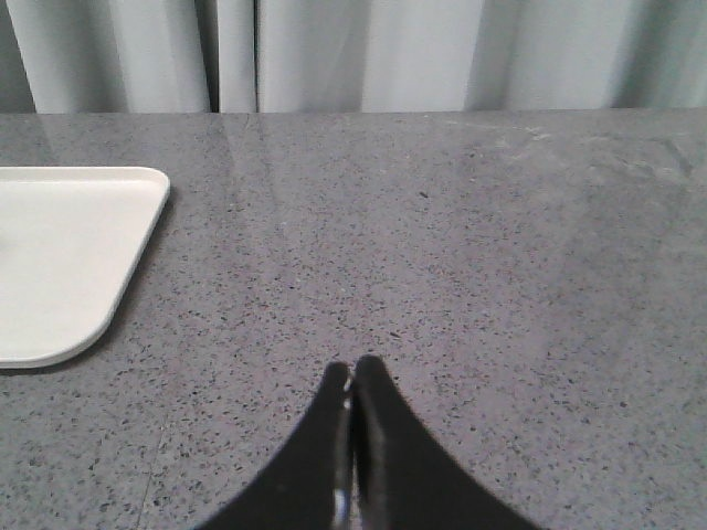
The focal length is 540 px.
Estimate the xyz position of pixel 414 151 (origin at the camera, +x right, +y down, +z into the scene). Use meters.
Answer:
(0.065, -0.101, 0.545)

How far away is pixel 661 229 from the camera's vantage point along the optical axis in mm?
436

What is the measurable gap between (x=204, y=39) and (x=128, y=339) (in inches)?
15.66

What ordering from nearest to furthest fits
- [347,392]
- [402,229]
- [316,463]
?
[316,463] < [347,392] < [402,229]

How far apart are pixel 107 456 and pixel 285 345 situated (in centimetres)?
10.7

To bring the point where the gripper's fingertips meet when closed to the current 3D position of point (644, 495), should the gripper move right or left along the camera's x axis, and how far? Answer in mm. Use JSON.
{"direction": "right", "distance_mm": 131}

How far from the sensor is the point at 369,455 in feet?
0.262

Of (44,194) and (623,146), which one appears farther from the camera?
(623,146)

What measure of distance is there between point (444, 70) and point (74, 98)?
1.354 feet

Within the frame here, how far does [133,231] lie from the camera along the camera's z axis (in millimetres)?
410

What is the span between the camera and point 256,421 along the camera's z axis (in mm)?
278

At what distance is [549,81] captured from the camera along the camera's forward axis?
0.638 meters

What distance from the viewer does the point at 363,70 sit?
2.034 ft

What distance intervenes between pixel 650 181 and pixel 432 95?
0.250m

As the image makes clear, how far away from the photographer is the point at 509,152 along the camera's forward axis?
54.7 centimetres

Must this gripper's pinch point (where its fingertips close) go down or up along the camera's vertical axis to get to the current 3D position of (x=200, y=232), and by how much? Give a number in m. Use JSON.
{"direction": "up", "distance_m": 0.047}

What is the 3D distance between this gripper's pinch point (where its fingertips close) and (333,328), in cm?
21.9

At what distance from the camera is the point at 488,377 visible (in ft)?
0.999

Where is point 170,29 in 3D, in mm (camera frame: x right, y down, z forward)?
(-184, -229, 562)

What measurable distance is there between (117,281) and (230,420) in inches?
5.59

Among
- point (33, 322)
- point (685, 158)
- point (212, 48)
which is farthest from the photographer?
point (212, 48)

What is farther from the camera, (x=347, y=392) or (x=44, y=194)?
(x=44, y=194)

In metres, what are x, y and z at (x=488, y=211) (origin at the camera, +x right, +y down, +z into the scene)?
(0.116, -0.034, 0.453)

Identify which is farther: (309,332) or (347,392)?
(309,332)

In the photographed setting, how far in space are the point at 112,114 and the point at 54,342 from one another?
364 millimetres

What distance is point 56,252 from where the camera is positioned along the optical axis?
1.271 ft

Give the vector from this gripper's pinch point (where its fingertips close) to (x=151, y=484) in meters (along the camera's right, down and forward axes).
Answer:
(-0.093, 0.074, 0.133)
